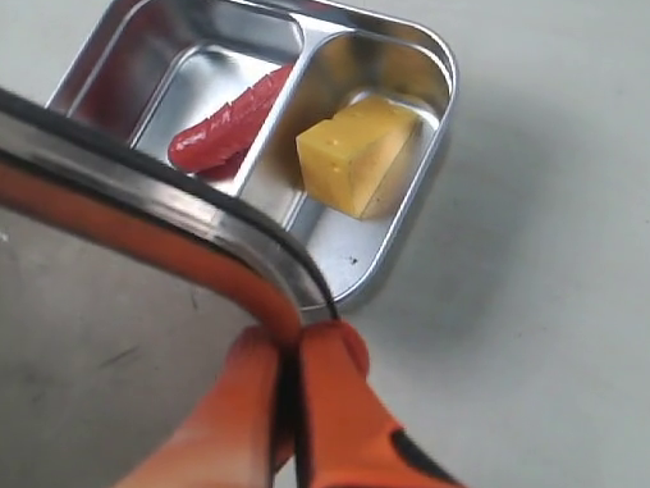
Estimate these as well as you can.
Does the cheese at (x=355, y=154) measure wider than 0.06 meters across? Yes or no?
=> no
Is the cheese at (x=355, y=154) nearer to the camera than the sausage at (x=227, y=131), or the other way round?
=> the cheese
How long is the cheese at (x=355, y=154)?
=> 0.069 meters
